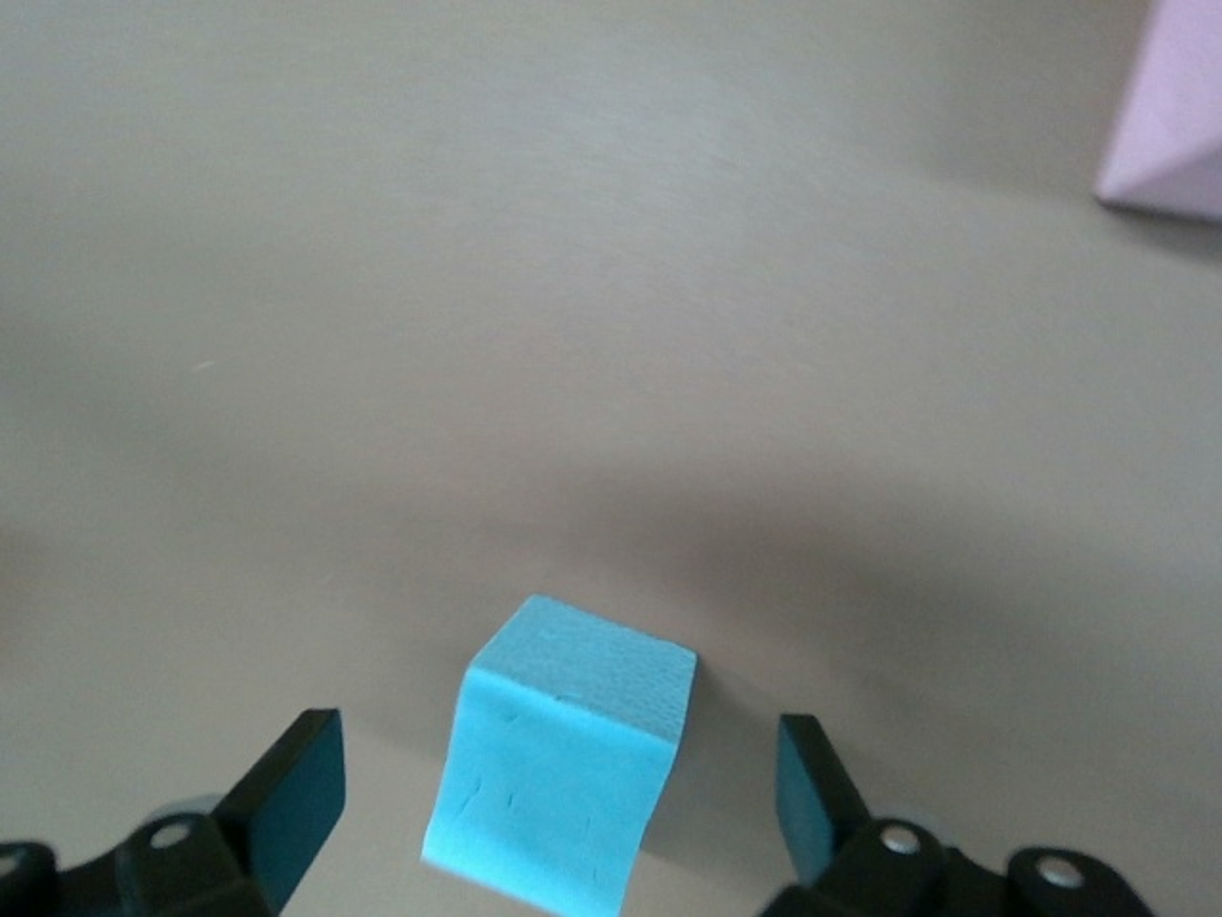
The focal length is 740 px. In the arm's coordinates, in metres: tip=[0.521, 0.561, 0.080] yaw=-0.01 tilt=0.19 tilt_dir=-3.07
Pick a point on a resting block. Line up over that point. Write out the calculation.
Resting block: at (569, 715)
Going straight down, the gripper lands at: (632, 600)
Offset right in the image ≈ -0.008 m
Offset up in the image ≈ -0.013 m
Image right, in the arm's axes = (cos(yaw), sin(yaw)) = (cos(-0.01), sin(-0.01)) = (1.000, -0.010)
Image up, in the arm's axes = (-sin(yaw), cos(yaw)) = (0.010, 1.000)
Move = offset right * image right + offset up * image up = -0.008 * (1.000, -0.010) + (-0.013) * (0.010, 1.000) = (-0.008, -0.013) m
Goal = tip + move = (0.521, 0.561) + (-0.008, -0.013) = (0.513, 0.548) m
Distance to move = sqrt((-0.008)^2 + (-0.013)^2) = 0.015 m
Lined up before the move (within 0.02 m)? 0.015 < 0.02, so yes
